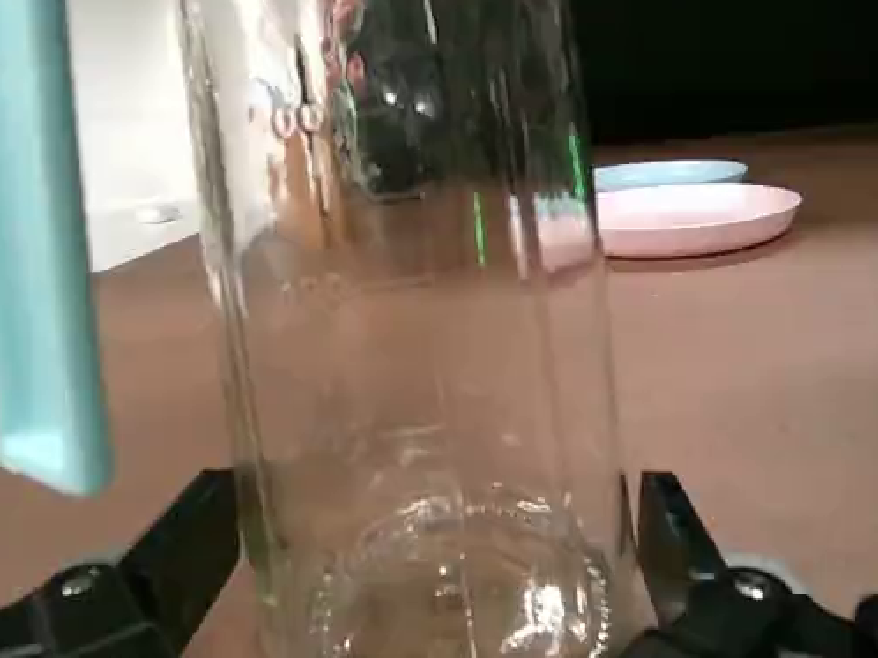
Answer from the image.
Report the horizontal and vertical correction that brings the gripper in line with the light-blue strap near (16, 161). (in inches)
1.6 to the left, 2.8 up
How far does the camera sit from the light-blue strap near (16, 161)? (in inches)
2.8
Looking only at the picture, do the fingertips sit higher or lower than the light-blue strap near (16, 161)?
lower
